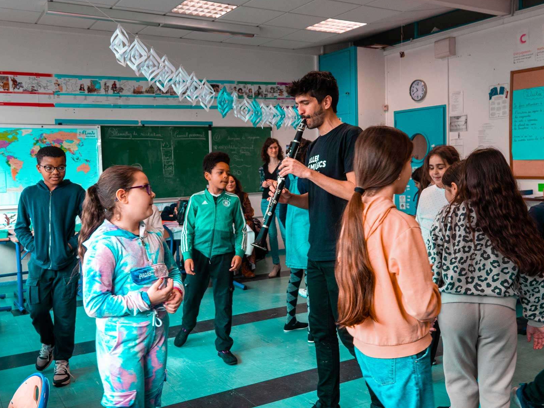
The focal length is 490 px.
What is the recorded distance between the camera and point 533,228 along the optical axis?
1.78 meters

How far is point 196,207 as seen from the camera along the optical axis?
11.0 feet

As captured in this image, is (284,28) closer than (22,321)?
No

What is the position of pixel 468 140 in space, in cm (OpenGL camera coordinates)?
(223, 72, -560)

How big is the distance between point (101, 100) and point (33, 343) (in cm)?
328

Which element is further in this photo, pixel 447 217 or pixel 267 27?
pixel 267 27

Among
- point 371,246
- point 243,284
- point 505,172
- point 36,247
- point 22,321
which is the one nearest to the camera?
point 371,246

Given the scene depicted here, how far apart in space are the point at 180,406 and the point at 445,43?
4.91 metres

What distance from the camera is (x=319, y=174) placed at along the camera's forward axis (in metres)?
2.04

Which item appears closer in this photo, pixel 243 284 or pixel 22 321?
pixel 22 321

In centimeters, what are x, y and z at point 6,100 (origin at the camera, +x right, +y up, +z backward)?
(-295, 115, -549)

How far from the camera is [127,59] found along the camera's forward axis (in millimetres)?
3418

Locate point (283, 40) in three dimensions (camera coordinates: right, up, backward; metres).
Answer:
(0.15, 2.17, -6.56)

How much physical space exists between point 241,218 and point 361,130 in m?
1.45

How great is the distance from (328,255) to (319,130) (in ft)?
2.08

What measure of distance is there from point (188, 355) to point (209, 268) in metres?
0.61

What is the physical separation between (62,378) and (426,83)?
5140 millimetres

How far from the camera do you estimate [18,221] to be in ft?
9.73

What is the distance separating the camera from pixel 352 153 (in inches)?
85.3

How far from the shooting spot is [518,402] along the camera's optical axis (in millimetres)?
2305

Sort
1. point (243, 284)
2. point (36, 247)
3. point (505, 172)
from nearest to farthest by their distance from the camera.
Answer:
point (505, 172)
point (36, 247)
point (243, 284)

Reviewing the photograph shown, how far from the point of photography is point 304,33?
623cm

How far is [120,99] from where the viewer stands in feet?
20.0
